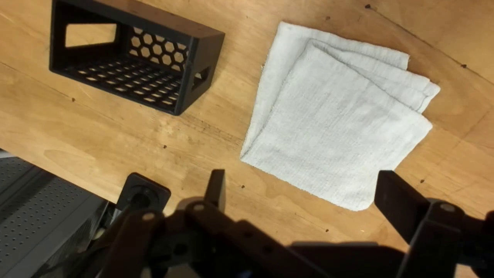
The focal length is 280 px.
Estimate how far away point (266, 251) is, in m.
0.084
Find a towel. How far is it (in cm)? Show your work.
Pixel: (338, 126)
Endpoints: (256, 96), (418, 142)
Apparent span = sqrt((418 - 256)**2 + (142 - 96)**2) = 168 px
True span ~ 23.4 cm
Distance = focal length * true span / apparent span = 280 * 23.4 / 168 = 39.0 cm
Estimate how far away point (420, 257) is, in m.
0.080
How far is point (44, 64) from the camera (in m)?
0.414
